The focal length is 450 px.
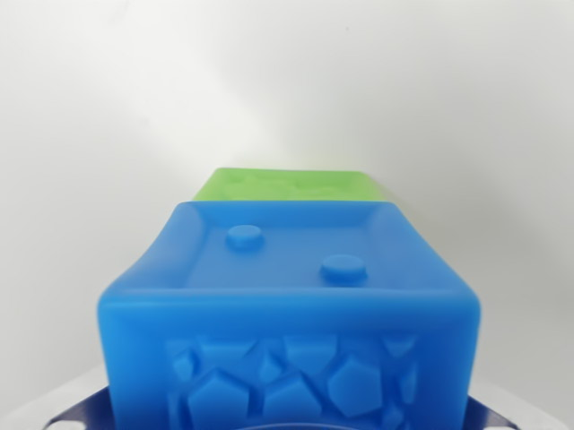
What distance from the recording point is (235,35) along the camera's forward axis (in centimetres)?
14.7

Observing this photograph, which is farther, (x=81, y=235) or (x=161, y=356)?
(x=81, y=235)

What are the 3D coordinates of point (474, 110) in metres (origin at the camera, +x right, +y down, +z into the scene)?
(0.061, -0.036, 0.154)

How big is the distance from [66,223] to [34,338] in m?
0.05

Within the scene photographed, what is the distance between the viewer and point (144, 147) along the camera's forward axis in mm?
157

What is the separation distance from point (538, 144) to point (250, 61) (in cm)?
10.2

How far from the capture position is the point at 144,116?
0.15 m

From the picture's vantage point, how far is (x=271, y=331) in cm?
6.8

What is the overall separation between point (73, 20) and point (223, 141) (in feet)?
0.20

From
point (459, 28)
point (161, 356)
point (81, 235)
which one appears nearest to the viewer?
point (161, 356)

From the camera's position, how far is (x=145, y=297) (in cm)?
6.6

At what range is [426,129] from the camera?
155 millimetres

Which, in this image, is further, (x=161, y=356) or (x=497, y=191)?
(x=497, y=191)

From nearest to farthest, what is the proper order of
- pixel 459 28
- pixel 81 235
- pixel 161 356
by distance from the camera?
1. pixel 161 356
2. pixel 459 28
3. pixel 81 235

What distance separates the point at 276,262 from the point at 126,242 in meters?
0.10

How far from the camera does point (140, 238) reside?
167 mm

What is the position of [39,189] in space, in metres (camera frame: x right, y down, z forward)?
(-0.090, -0.010, 0.162)

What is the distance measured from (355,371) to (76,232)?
133 millimetres

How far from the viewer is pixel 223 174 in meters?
0.15

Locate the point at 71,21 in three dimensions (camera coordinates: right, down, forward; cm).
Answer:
(-7.1, -6.3, 14.7)

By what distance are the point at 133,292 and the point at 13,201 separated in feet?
0.41

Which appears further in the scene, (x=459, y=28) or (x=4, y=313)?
(x=4, y=313)

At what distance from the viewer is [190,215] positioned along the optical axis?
3.96 inches
